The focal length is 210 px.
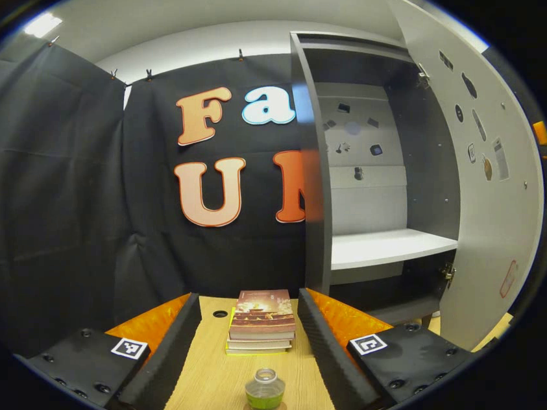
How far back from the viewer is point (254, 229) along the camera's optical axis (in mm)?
841

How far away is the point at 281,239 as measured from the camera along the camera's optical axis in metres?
0.834

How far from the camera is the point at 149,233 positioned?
0.837m

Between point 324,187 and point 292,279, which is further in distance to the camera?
point 292,279

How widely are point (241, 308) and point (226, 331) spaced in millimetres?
160

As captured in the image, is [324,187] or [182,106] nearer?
[324,187]

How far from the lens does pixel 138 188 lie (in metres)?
0.824

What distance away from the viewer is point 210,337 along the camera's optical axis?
1.778ft

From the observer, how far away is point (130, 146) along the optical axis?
814mm

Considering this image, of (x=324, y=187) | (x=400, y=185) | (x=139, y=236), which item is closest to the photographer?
(x=324, y=187)

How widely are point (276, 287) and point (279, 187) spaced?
49.0 centimetres

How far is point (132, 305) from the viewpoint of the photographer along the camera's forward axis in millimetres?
688

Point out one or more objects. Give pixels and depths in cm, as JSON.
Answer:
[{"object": "white shelf", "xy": [389, 247], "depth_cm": 44.0}, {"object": "grey cabinet", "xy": [383, 179], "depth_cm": 65.0}]

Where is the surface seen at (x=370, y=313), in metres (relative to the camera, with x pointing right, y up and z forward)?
(0.268, -0.324, 0.437)

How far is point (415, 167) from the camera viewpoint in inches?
22.52

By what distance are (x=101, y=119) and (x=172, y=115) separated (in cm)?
38.3

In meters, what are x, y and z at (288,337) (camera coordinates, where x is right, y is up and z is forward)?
(0.054, -0.398, 0.448)

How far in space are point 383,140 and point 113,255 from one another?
48.08 inches
